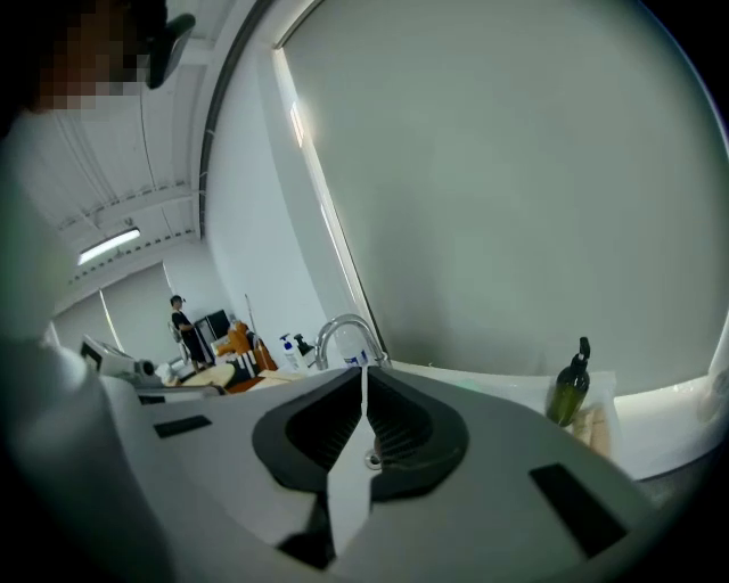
Which of pixel (496, 319) and pixel (354, 171) is at the front, depth-wise?
A) pixel (354, 171)
B) pixel (496, 319)
B
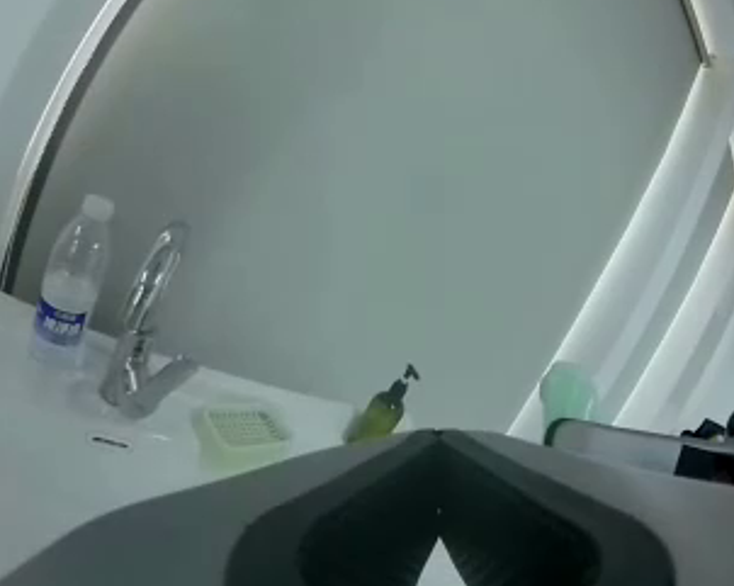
Which of pixel (324, 98) and pixel (628, 168) is at the front, depth-wise?
A) pixel (628, 168)
B) pixel (324, 98)
B
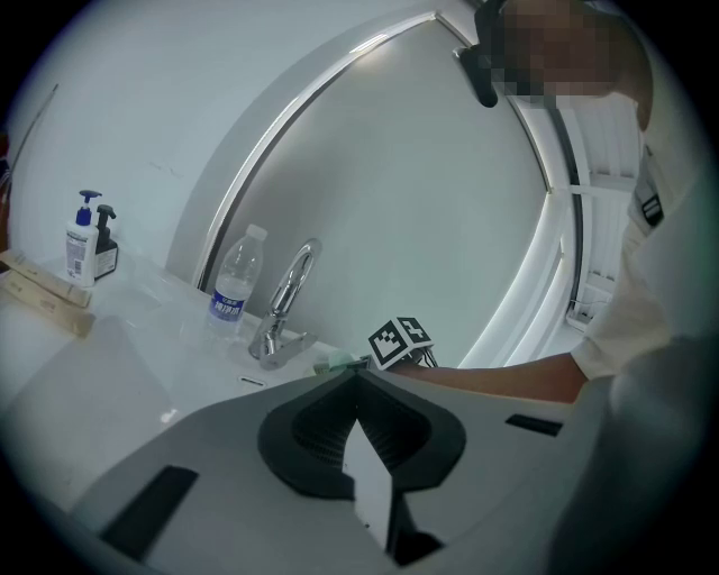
Which of pixel (294, 174) and pixel (330, 308) is at the front, depth-wise?
A) pixel (294, 174)
B) pixel (330, 308)
A
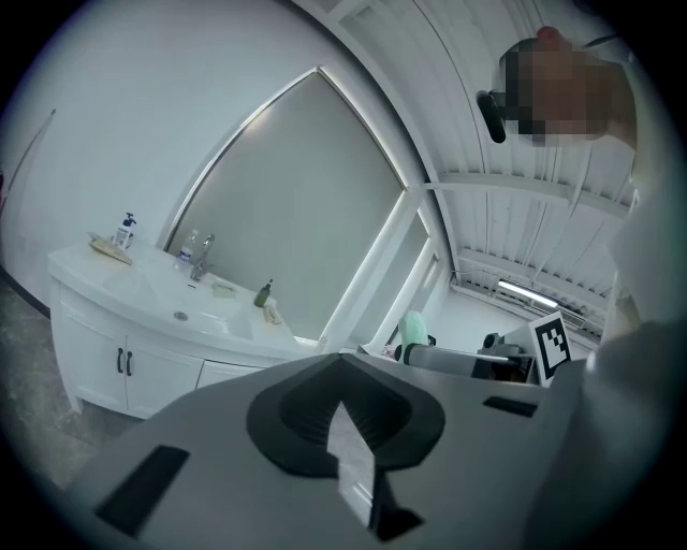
Which of pixel (297, 335) and pixel (426, 264) is at the front, depth-wise?
A) pixel (297, 335)
B) pixel (426, 264)
A
